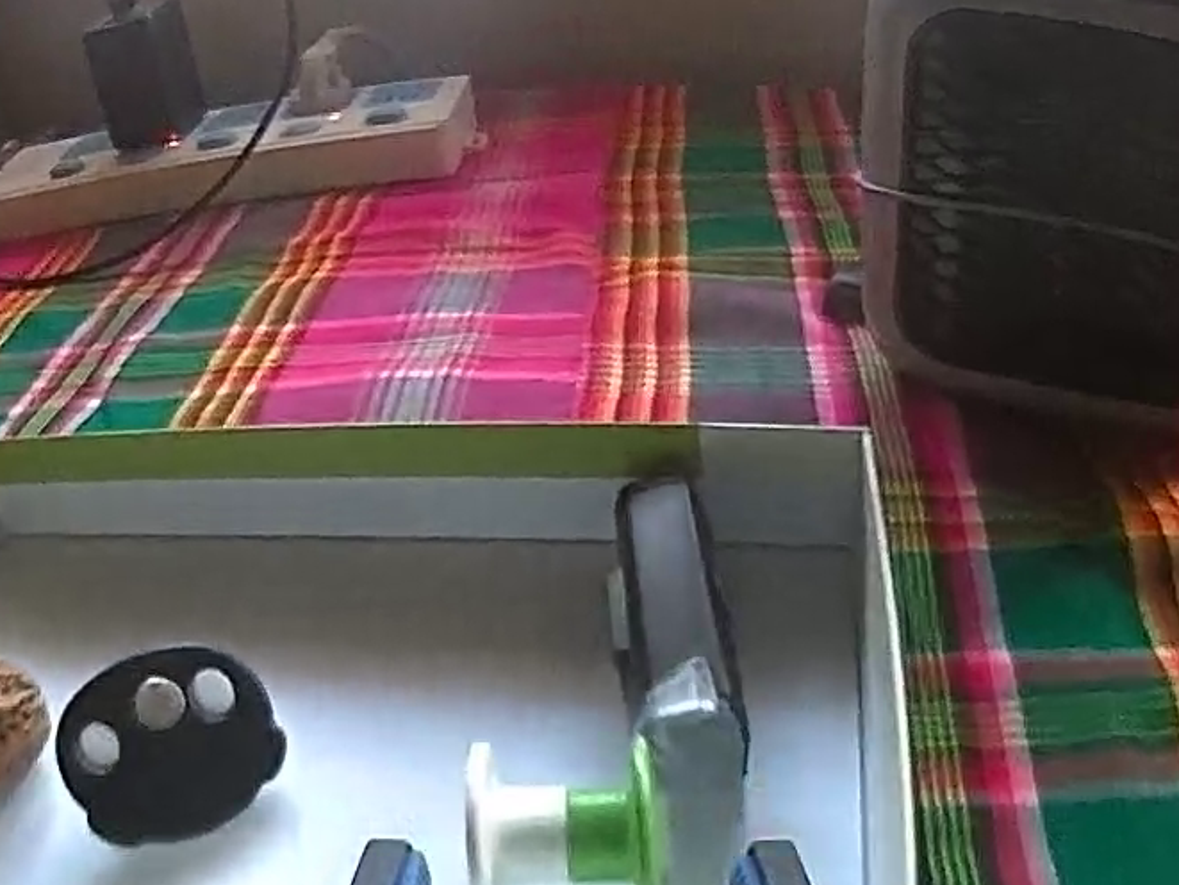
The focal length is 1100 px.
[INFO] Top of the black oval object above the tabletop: 2.6 cm.
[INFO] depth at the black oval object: 20.6 cm.
